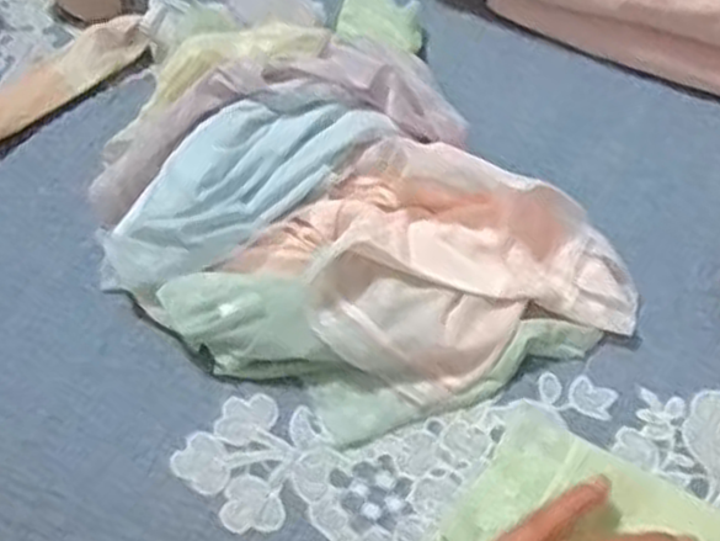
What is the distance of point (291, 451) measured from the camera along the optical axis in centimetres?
47.5

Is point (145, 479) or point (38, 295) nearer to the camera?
point (145, 479)

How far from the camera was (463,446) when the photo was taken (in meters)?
0.475

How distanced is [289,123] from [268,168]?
0.089 feet

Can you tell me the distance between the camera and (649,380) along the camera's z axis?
0.494 meters

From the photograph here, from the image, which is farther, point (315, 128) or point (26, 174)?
point (26, 174)

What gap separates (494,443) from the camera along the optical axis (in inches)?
18.63

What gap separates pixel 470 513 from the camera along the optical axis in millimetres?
452

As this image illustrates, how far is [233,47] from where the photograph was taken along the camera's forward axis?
1.731 ft

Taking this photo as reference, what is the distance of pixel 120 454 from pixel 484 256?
0.208 meters

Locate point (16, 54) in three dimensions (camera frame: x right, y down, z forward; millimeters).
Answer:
(-221, -139, 628)

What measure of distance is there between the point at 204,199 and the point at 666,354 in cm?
25.2

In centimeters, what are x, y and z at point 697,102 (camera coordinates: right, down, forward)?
(21.3, -10.6, 60.6)

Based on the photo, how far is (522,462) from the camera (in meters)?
0.456

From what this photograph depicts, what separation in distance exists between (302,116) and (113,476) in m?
0.206

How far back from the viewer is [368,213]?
499mm

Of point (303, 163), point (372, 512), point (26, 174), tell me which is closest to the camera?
point (372, 512)

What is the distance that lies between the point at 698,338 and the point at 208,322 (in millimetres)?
255

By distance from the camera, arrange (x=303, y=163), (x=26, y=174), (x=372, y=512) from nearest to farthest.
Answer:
(x=372, y=512)
(x=303, y=163)
(x=26, y=174)

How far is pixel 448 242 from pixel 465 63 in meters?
0.164

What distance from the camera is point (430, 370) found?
48.4 cm

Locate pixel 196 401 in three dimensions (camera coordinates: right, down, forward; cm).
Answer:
(-8.3, 6.6, 49.4)
